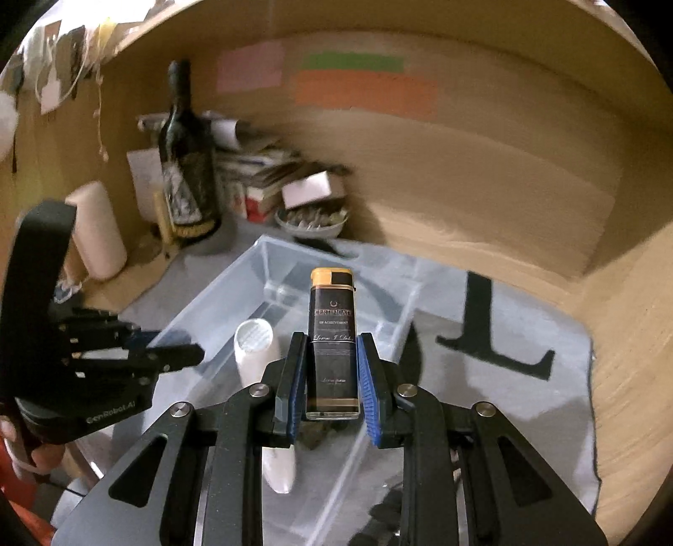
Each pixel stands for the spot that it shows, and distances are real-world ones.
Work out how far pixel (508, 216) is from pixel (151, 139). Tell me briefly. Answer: 614 millimetres
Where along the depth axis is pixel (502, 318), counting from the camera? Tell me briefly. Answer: 282 millimetres, roughly.
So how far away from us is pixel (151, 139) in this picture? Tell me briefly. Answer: Looks like 341 millimetres.
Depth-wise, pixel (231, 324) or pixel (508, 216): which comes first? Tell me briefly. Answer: Pixel (231, 324) sits closer.
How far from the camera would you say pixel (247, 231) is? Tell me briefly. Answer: 362 millimetres from the camera.
